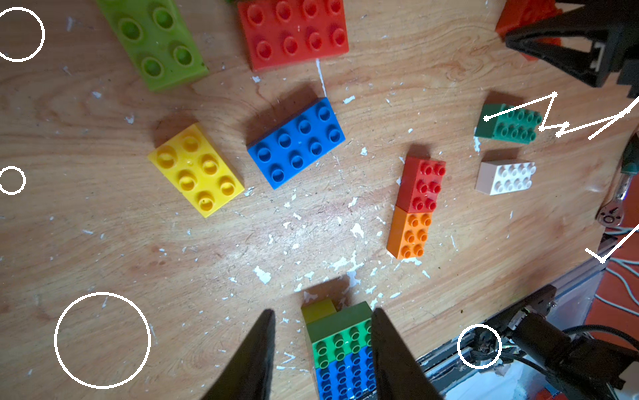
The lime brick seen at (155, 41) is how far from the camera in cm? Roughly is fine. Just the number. 11
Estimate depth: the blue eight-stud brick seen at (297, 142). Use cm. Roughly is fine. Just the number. 15
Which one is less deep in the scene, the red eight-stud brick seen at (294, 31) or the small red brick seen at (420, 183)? red eight-stud brick
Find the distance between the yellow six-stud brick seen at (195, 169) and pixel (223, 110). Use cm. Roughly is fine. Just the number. 4
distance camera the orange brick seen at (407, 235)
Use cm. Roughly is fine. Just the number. 22
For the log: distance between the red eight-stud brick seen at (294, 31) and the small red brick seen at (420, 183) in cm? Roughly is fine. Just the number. 15
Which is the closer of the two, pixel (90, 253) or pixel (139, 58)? pixel (139, 58)
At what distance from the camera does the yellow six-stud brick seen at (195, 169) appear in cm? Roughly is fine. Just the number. 14
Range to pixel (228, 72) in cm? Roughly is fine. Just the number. 15
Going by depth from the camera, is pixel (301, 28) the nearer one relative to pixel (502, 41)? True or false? true
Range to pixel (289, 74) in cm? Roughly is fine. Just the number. 16
